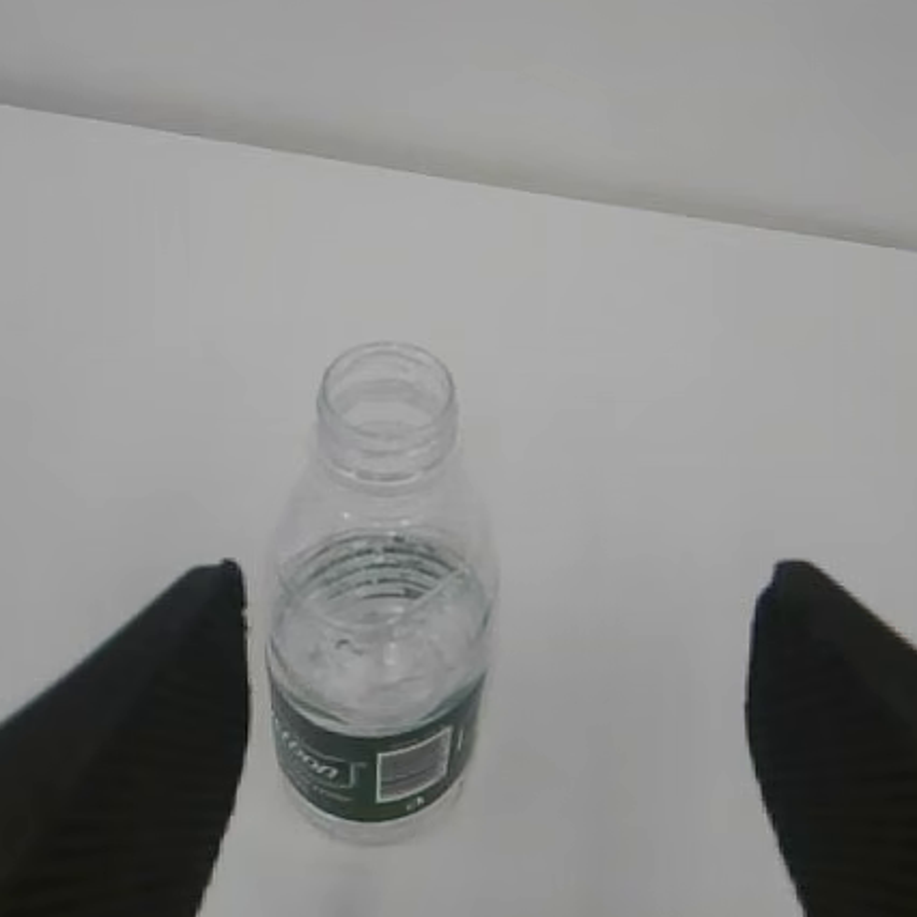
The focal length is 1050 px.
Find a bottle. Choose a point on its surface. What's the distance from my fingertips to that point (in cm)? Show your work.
Where the fingertips would meet: pixel (494, 602), depth ≈ 12.1 cm
Bottle: pixel (382, 558), depth ≈ 25.0 cm
Forward = object depth − fingertip depth = 25.0 − 12.1 = 12.9 cm
Right of the fingertips ≈ -2.8 cm
Down from the fingertips ≈ 1.7 cm
Total distance = √(forward² + right² + down²) = √(12.9² + (-2.8)² + 1.7²) = 13.3 cm
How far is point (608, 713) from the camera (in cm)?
36.3
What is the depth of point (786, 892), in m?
0.33
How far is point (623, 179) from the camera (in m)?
0.58
